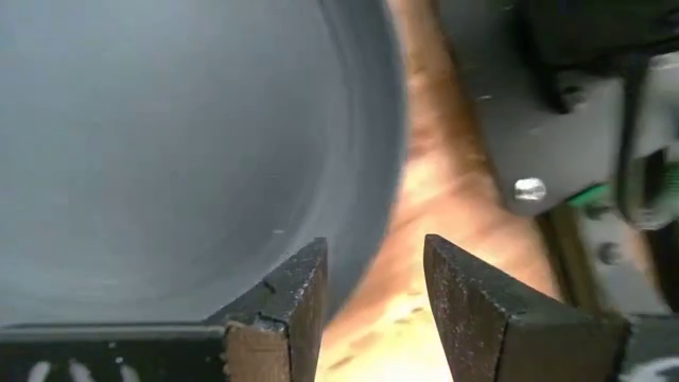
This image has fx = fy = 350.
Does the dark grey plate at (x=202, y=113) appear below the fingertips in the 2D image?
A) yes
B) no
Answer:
B)
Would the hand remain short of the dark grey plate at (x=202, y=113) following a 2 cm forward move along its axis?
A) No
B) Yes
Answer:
B)
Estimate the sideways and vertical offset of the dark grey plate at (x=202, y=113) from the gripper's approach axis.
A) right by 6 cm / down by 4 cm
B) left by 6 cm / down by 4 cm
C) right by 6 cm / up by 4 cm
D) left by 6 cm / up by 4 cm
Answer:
D)
